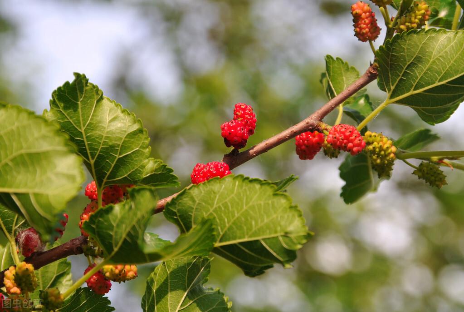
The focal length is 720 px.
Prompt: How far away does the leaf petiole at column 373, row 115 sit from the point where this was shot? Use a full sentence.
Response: From the lens, the leaf petiole at column 373, row 115 is about 30.7 centimeters away.

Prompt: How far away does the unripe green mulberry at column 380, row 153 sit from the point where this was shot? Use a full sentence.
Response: From the lens, the unripe green mulberry at column 380, row 153 is about 31.0 centimeters away.

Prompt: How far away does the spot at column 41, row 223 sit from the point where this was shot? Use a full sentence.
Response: From the lens, the spot at column 41, row 223 is about 22.6 centimeters away.

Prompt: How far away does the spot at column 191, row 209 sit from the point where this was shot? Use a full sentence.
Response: From the lens, the spot at column 191, row 209 is about 24.2 centimeters away.

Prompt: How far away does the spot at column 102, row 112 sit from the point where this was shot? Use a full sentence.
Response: From the lens, the spot at column 102, row 112 is about 26.0 centimeters away.

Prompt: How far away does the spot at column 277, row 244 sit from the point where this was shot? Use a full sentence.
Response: From the lens, the spot at column 277, row 244 is about 23.9 centimeters away.

